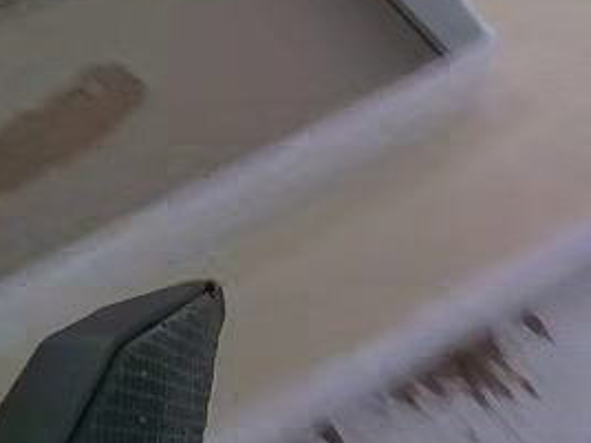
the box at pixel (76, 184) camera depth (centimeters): 22
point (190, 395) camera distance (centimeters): 9
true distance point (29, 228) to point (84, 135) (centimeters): 3
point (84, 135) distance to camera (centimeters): 23
